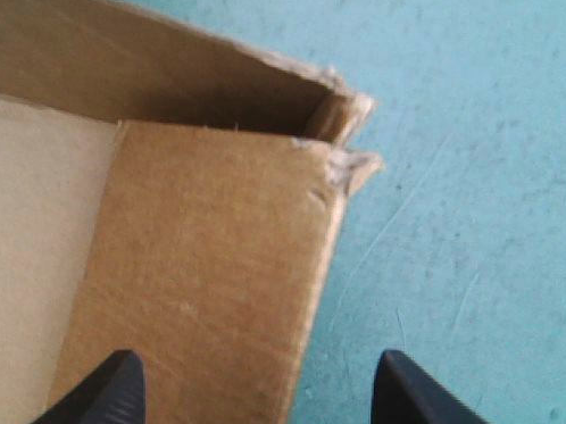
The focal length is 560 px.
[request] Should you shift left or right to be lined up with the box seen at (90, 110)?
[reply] left
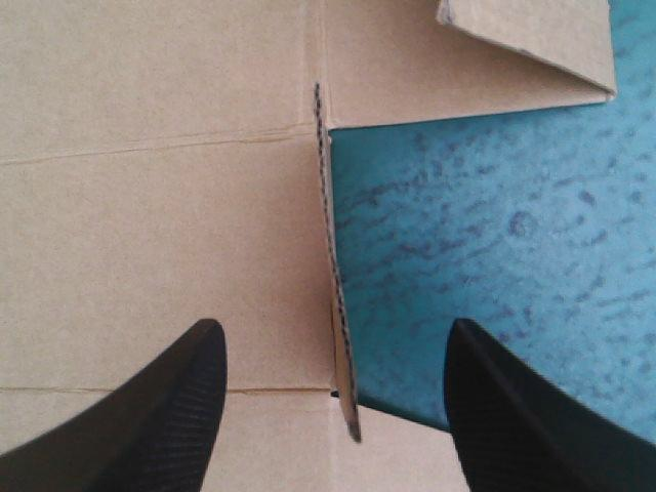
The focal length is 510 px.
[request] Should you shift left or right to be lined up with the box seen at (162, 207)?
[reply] left
